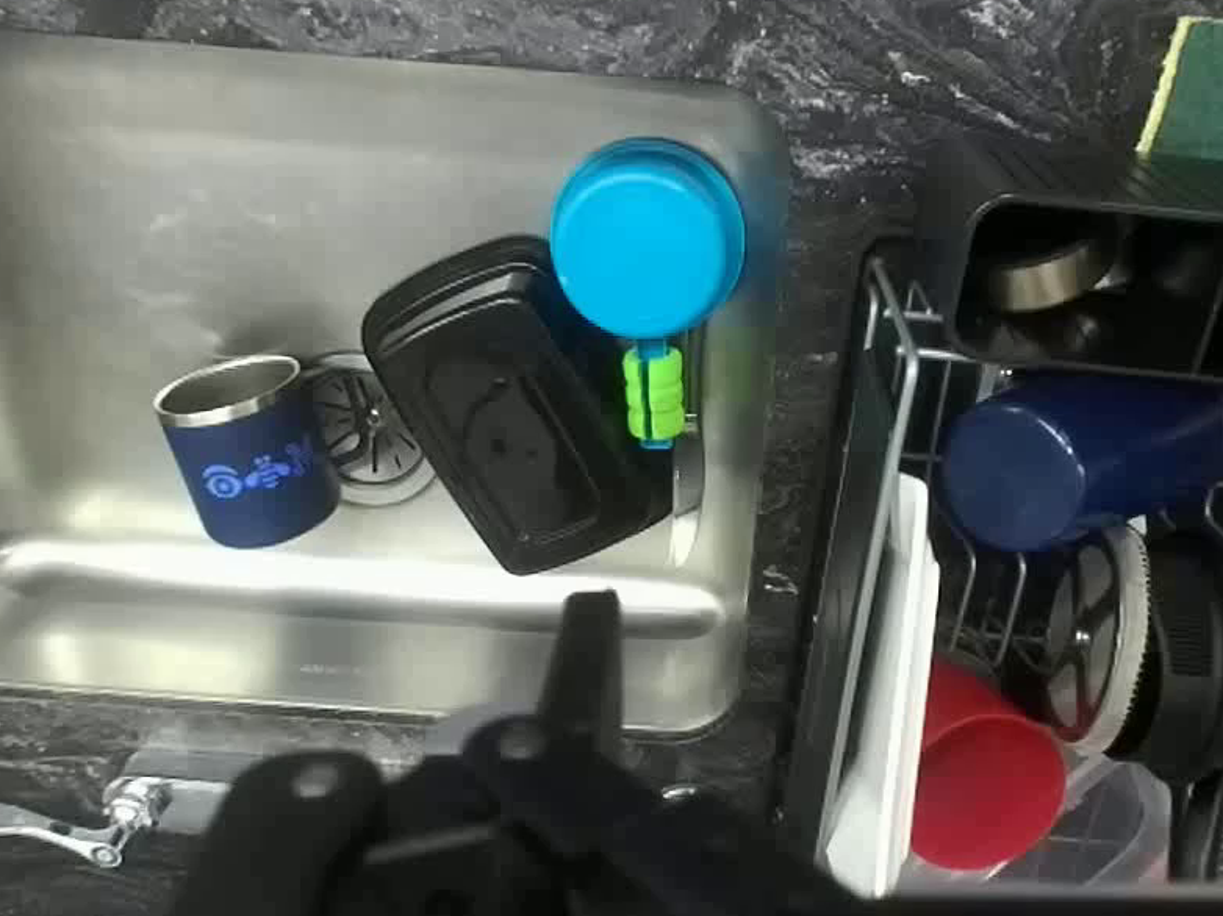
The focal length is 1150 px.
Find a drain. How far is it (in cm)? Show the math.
Pixel: (368, 440)
Endpoints: (344, 352), (393, 502)
Span in pixels = sqrt((393 - 344)**2 + (502 - 352)**2) = 158 px
Physical span ~ 11.0 cm
Depth = focal length * physical span / span in pixels = 1150 * 11.0 / 158 = 80.1 cm
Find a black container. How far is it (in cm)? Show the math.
Pixel: (493, 361)
Endpoints: (438, 263), (610, 545)
Span in pixels = sqrt((610 - 438)**2 + (545 - 263)**2) = 330 px
Physical span ~ 21.1 cm
Depth = focal length * physical span / span in pixels = 1150 * 21.1 / 330 = 73.5 cm
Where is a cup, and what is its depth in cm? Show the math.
Pixel: (235, 413)
Endpoints: (220, 363), (279, 541)
Span in pixels = sqrt((279 - 220)**2 + (541 - 363)**2) = 188 px
Physical span ~ 11.6 cm
Depth = focal length * physical span / span in pixels = 1150 * 11.6 / 188 = 71.0 cm
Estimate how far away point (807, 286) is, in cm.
57.4
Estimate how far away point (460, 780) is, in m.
0.113
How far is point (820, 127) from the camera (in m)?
0.533
